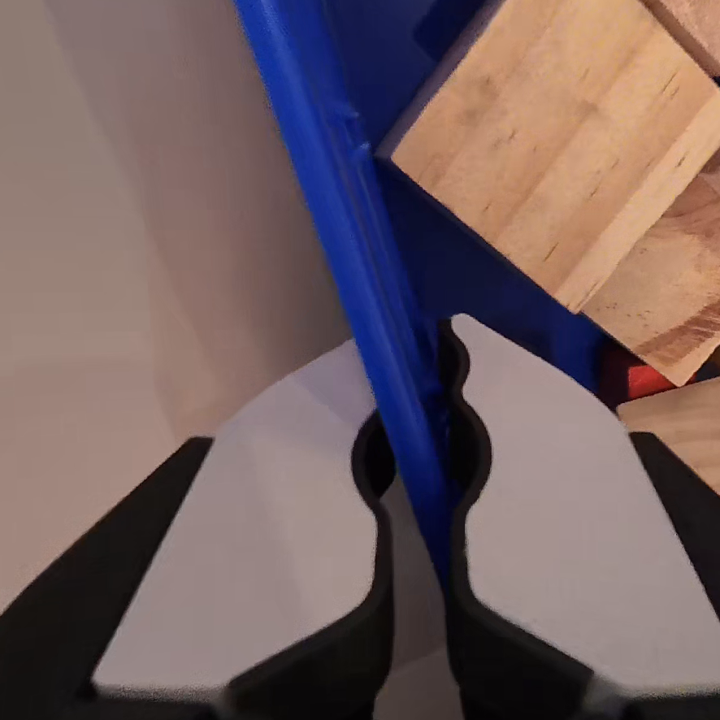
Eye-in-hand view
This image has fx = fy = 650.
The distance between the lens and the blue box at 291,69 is 7.7 cm.
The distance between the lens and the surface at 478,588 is 7.1 cm.
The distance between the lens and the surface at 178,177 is 17.5 cm.
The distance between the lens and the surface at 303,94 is 7.8 cm.
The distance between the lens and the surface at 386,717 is 22.9 cm.
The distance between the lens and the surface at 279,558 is 7.7 cm.
